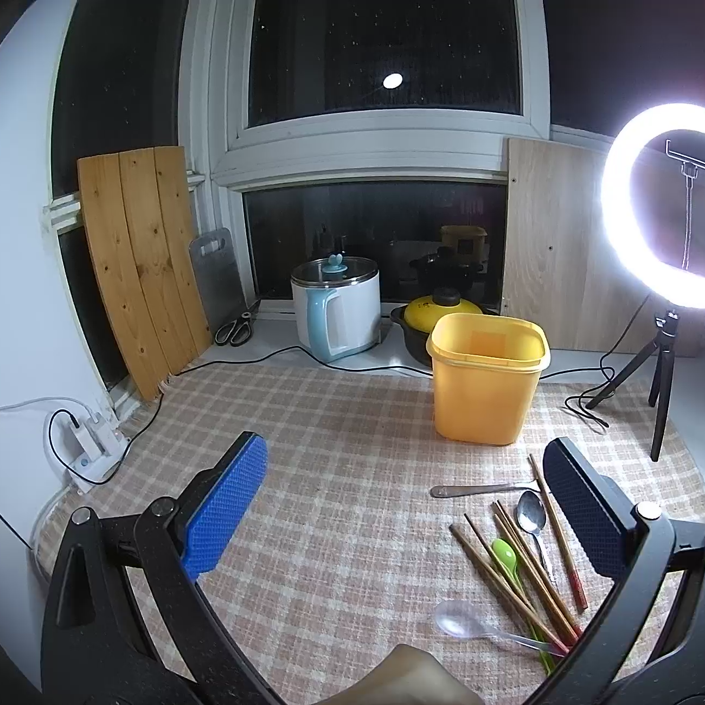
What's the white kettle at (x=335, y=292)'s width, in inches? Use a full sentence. The span of the white kettle at (x=335, y=292) from edge to edge is 6.1in.
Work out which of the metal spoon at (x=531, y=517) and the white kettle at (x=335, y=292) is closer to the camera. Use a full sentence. Depth-wise, of the metal spoon at (x=531, y=517) and the white kettle at (x=335, y=292), the nearer is the metal spoon.
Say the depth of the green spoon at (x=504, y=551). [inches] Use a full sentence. The distance from the camera to the green spoon at (x=504, y=551) is 10.9in.
